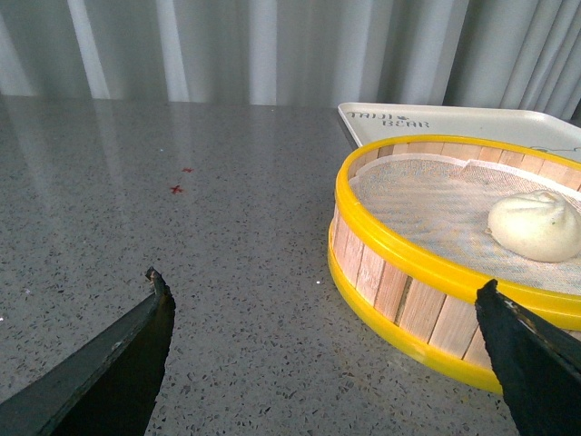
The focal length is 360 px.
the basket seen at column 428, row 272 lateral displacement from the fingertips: Right by 5.7 centimeters.
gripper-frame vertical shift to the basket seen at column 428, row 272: Down by 4.2 centimeters.
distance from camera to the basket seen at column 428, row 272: 17.7 centimeters.
